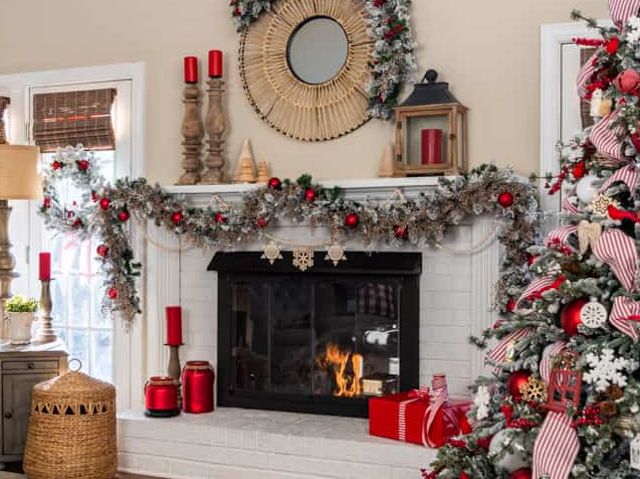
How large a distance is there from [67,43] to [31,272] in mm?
1330

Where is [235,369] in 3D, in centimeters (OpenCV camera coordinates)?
(-43, 66, 475)

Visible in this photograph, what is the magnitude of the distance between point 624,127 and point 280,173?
2037 mm

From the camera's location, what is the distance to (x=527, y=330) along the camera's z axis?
10.7ft

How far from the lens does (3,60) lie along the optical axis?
5451 millimetres

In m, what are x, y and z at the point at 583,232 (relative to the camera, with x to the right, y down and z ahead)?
(0.87, -0.02, 3.13)

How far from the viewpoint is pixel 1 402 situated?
176 inches

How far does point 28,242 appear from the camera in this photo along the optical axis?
5.43m

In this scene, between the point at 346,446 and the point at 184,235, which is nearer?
the point at 346,446

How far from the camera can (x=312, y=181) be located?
457 centimetres

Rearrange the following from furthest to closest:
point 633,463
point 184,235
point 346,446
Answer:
point 184,235
point 346,446
point 633,463

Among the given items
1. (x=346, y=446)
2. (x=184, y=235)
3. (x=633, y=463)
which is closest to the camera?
(x=633, y=463)

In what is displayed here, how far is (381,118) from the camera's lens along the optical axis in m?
4.49

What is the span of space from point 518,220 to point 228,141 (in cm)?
161

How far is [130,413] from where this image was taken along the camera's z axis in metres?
4.64

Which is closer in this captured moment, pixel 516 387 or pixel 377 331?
pixel 516 387

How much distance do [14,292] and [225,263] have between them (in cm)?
152

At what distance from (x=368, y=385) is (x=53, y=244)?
2.08 meters

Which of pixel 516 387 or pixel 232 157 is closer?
pixel 516 387

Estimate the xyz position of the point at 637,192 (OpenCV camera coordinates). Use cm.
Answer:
(104, -15, 312)

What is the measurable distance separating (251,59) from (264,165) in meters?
0.56

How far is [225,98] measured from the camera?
490 cm

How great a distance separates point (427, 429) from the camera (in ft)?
12.8
